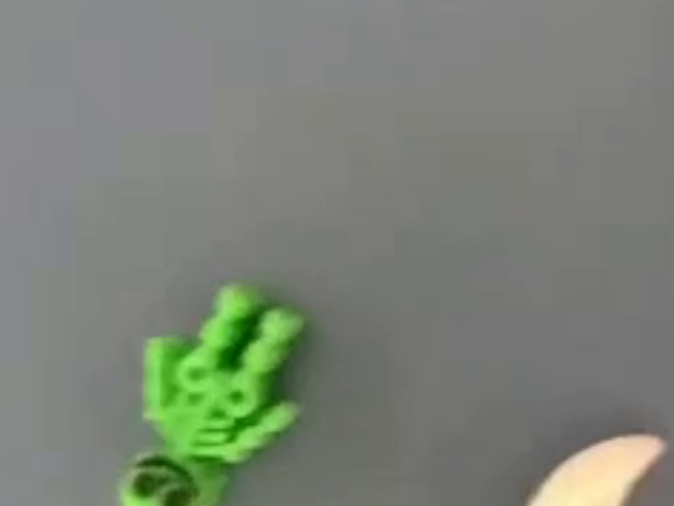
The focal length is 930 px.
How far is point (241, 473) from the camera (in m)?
0.131
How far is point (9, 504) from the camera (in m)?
0.134
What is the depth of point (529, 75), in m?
0.121
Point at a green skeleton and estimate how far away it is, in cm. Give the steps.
Position in the image: (218, 415)
Endpoints: (142, 400), (286, 426)
Span in pixels = sqrt((286 - 142)^2 + (426 - 400)^2) = 146 px
Actual span ≈ 1.9 cm
Distance = focal length * actual span / span in pixels = 930 * 1.9 / 146 = 12.1 cm
